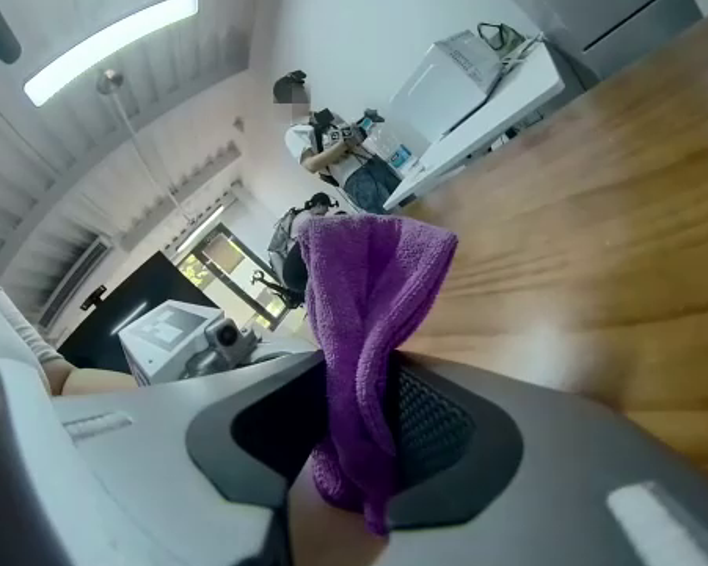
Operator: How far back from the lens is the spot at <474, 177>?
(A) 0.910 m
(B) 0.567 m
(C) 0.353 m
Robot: (C)
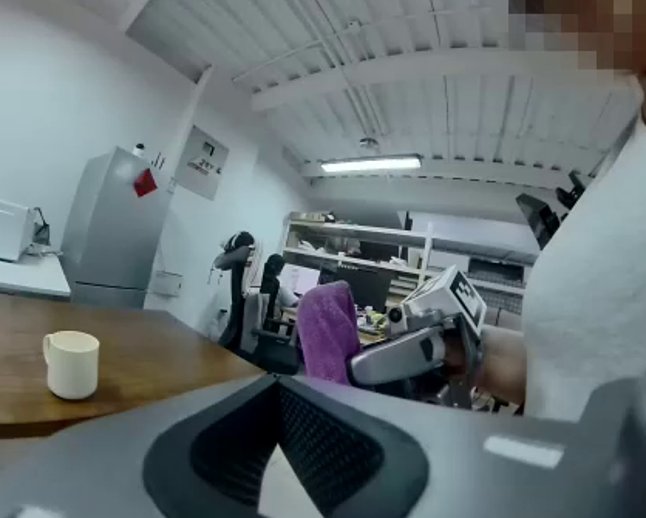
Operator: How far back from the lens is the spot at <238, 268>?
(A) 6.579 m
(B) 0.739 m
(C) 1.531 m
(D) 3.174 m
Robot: (C)
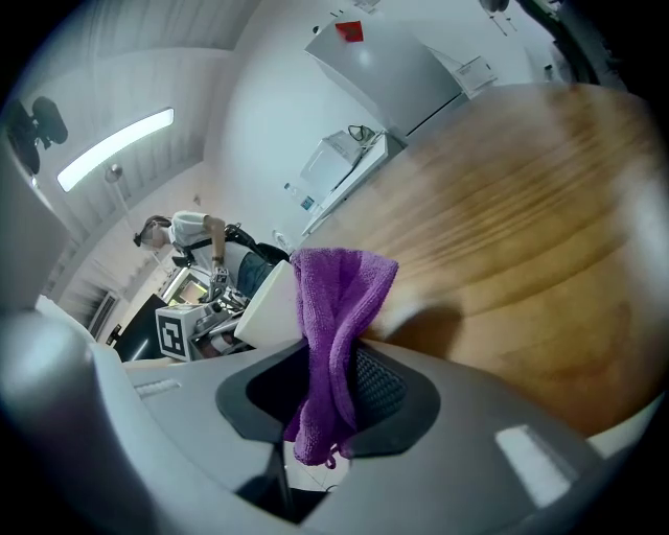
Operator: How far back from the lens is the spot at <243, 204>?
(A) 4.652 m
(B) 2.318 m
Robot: (B)
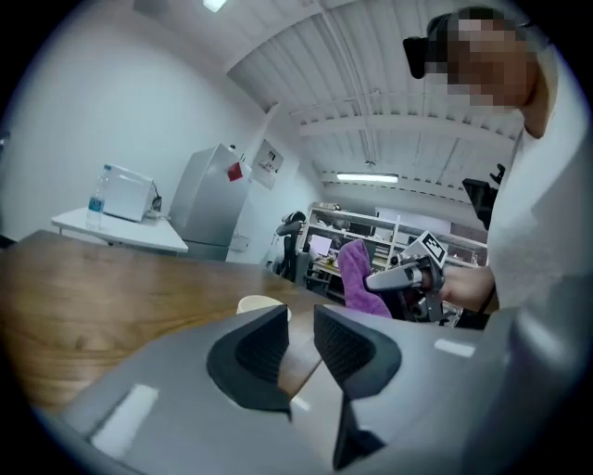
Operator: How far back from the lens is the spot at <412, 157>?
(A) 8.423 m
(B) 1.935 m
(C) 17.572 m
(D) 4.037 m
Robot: (B)
